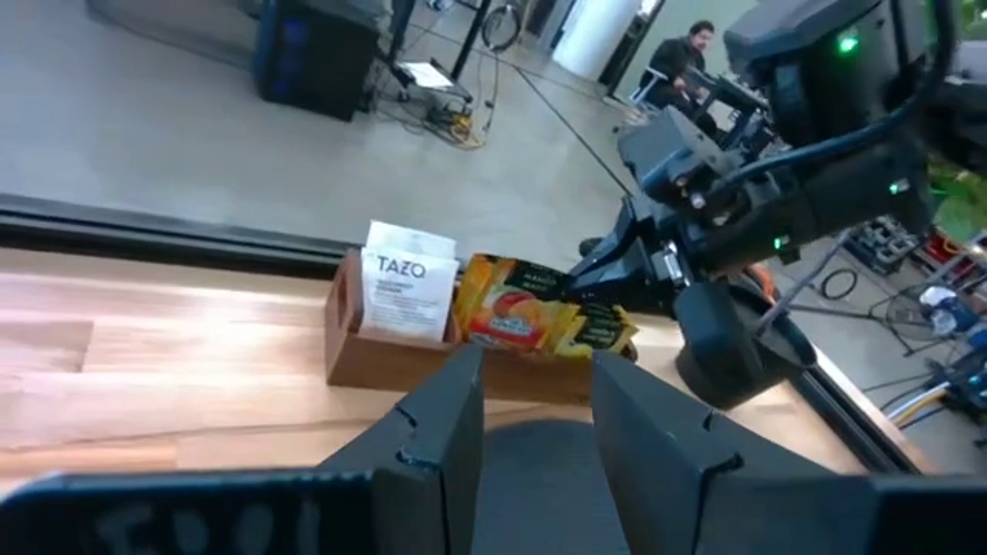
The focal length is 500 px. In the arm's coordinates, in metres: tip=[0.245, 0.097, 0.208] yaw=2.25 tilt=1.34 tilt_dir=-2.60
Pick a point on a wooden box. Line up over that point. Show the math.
Wooden box: at (404, 352)
Spot straight below the gripper: below the image
Offset right in the image ~ 0.017 m
Offset up in the image ~ 0.171 m
Image right, in the arm's axes = (cos(yaw), sin(yaw)) = (cos(2.25), sin(2.25)) = (-0.628, 0.778)
Image up, in the arm's axes = (-sin(yaw), cos(yaw)) = (-0.778, -0.628)
Move = offset right * image right + offset up * image up = 0.017 * (-0.628, 0.778) + 0.171 * (-0.778, -0.628) = (-0.144, -0.094) m
Target = tip + move = (0.245, 0.097) + (-0.144, -0.094) = (0.101, 0.003) m
Distance to move = sqrt((-0.144)**2 + (-0.094)**2) = 0.172 m
Lined up already (within 0.02 m)? 0.172 >= 0.02, so no
